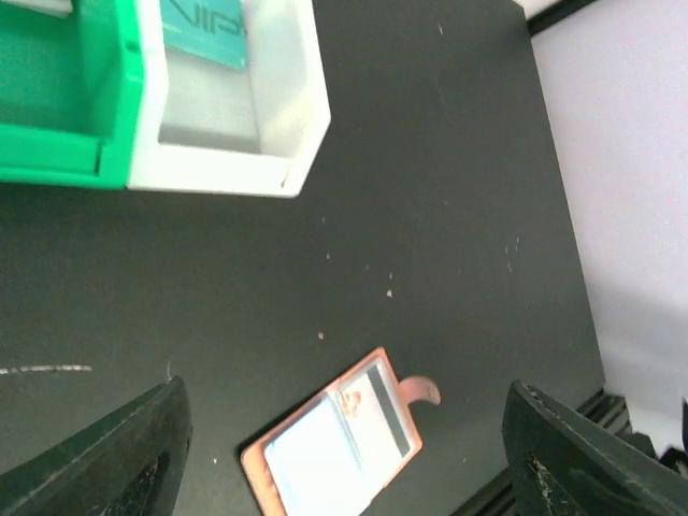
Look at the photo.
**Question:** So which is further, the point at (448, 485) or the point at (483, 270)?
**Answer:** point at (483, 270)

**Question:** How much distance separates the camera from the point at (590, 411) (m)? Digits only.
**Answer:** 0.697

**Question:** I'm wondering how far the point at (576, 450) is from the point at (590, 411). (in m) Digits only.
**Answer:** 0.764

**Question:** Between the point at (421, 123) and the point at (404, 468), which is at greater depth?
**Answer:** point at (421, 123)

**Question:** How much more remote from the camera is the point at (424, 63) than the point at (576, 450) (m)? Digits only.
**Answer:** 0.455

**Question:** distance from the point at (421, 123) to the point at (448, 485) (m)? Digits only.
**Answer:** 0.392

